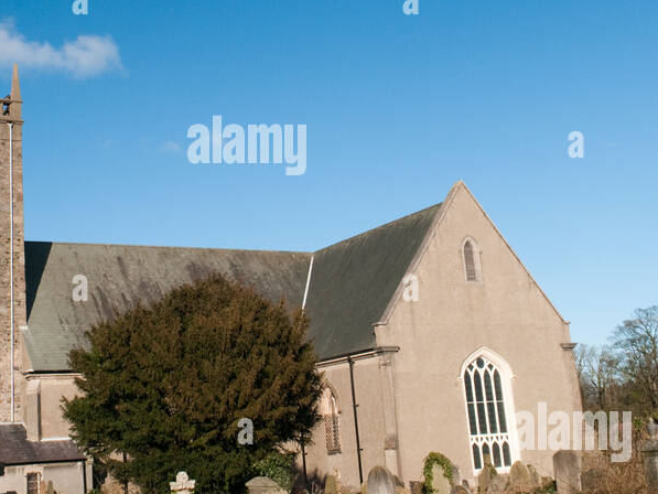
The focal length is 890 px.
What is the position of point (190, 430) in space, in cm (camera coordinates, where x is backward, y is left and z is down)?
(-1928, 303, 397)

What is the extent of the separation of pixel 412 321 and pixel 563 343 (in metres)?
5.84

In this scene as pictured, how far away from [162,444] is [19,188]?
13.3 m

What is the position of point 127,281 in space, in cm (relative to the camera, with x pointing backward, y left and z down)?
(-3185, 735, 127)

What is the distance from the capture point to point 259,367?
801 inches

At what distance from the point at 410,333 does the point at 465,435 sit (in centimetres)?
359

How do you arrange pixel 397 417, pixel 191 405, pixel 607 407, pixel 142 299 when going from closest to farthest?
pixel 191 405, pixel 397 417, pixel 142 299, pixel 607 407

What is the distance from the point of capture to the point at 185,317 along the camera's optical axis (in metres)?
21.3

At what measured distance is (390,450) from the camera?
86.4ft

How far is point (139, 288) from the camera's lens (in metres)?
31.9

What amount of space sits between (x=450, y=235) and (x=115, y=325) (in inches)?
488

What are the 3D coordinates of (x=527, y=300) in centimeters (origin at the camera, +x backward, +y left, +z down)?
(-3022, -649, 174)

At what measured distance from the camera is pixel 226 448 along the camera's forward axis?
19663 mm

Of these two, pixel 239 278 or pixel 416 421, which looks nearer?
pixel 416 421

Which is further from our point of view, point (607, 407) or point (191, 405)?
point (607, 407)

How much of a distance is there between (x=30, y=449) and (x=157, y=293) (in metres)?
7.47

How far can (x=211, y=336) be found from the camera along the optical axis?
66.0 ft

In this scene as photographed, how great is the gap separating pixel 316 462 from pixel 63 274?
1095 cm

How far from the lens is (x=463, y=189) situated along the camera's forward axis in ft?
97.9

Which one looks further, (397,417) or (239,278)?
(239,278)

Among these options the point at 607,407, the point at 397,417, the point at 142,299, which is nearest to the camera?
the point at 397,417

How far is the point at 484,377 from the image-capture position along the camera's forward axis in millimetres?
29088

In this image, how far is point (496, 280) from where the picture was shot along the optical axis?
97.9ft
